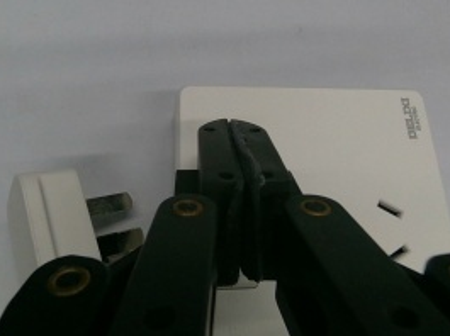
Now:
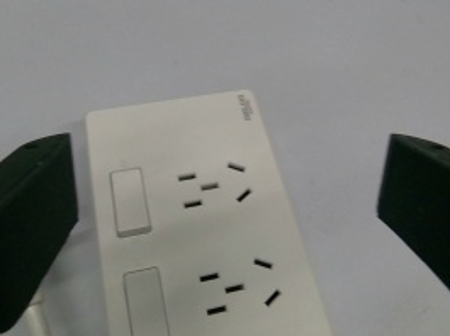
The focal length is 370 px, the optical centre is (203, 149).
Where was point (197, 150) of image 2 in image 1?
[337, 171]
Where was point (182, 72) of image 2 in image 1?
[306, 45]
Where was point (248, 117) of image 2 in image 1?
[414, 134]
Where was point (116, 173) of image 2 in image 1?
hidden
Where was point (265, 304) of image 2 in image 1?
out of view
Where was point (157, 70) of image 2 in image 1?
[272, 36]
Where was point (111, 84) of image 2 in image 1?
[209, 45]
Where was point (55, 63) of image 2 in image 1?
[138, 4]
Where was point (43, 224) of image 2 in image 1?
on the gripper
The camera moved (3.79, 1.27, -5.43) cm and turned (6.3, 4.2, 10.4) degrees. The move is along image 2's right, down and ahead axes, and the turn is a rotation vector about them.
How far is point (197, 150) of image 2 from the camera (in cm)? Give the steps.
Same point in image 1: (337, 171)
Lens distortion: small
Without the rotation = (337, 171) rotated by (-6.3, -4.2, -10.4) degrees = (314, 189)
Parallax in x = 314 − 197 = 117 px
Pixels from centre = 314 − 203 = 111 px
Depth = (focal length × move right − pixels from centre × move ahead) ÷ parallax = (370 × 3.79 − 111 × (-5.43)) ÷ 117 = (1402.3 − (-602.73)) ÷ 117 = 2005.03 ÷ 117 = 17.1 cm
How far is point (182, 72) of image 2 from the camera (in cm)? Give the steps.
Same point in image 1: (306, 45)
Lens distortion: small
Without the rotation = (306, 45) rotated by (-6.3, -4.2, -10.4) degrees = (259, 75)
Parallax in x = 259 − 182 = 77 px
Pixels from centre = 259 − 203 = 56 px
Depth = (focal length × move right − pixels from centre × move ahead) ÷ parallax = (370 × 3.79 − 56 × (-5.43)) ÷ 77 = (1402.3 − (-304.08)) ÷ 77 = 1706.38 ÷ 77 = 22.2 cm
